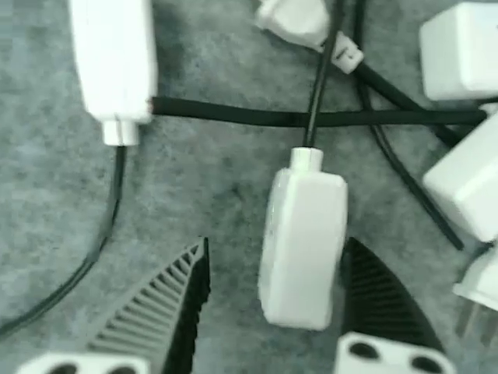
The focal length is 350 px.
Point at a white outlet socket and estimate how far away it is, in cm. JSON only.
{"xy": [303, 249], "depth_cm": 11.2}
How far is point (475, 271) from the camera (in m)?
0.141
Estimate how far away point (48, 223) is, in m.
0.124
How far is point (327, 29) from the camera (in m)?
0.127
